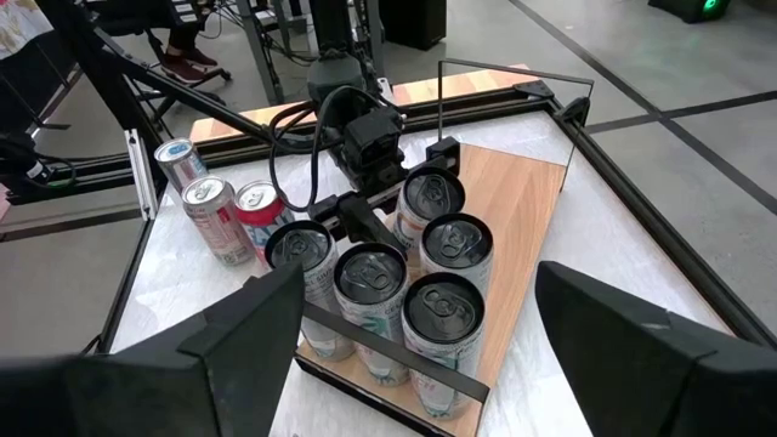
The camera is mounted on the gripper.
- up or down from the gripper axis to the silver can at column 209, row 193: down
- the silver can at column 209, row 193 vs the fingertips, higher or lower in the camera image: higher
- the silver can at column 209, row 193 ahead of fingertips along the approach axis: 36.5 cm
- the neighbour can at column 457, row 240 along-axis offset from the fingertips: 18.2 cm
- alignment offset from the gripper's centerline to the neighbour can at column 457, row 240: right 4.3 cm and down 6.8 cm
